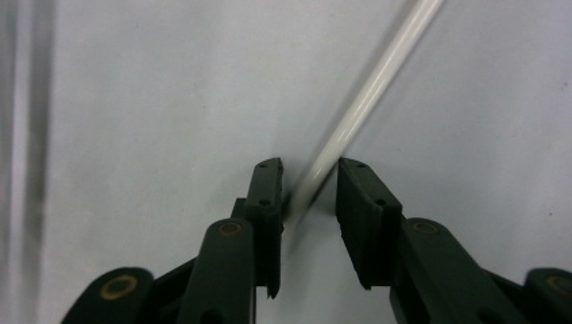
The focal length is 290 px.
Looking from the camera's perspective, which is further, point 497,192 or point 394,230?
point 497,192

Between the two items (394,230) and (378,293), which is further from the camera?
(378,293)

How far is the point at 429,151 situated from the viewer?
0.108 metres

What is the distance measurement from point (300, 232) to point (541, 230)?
93 mm

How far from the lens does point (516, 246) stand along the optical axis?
0.113m

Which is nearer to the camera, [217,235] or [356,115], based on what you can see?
[217,235]

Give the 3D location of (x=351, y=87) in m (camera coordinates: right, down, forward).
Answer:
(0.023, -0.027, 0.104)

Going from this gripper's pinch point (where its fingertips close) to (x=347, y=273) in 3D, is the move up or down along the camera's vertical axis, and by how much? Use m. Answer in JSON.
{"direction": "down", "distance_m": 0.037}

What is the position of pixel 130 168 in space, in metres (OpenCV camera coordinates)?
(-0.059, 0.002, 0.110)

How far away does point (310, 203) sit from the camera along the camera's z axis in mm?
112

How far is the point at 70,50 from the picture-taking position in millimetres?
104

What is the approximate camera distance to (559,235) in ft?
0.368

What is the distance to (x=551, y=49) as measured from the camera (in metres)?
0.101

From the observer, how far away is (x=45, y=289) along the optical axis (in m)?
0.119

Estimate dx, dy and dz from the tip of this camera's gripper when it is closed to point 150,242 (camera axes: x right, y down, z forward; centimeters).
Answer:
(-6.3, 2.4, 0.1)

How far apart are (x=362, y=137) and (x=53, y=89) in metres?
0.114

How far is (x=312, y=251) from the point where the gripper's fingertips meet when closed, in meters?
0.028

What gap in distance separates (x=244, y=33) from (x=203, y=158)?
4.7cm

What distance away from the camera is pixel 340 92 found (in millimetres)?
105

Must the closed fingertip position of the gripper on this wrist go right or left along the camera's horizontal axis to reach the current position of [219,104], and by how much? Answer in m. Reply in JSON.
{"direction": "left", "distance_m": 0.034}

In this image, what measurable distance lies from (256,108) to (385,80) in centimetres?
4.7

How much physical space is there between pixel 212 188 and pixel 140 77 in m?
0.047

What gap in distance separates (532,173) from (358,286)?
0.257 feet

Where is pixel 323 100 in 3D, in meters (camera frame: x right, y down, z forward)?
(0.013, -0.022, 0.105)

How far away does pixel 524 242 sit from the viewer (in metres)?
0.113
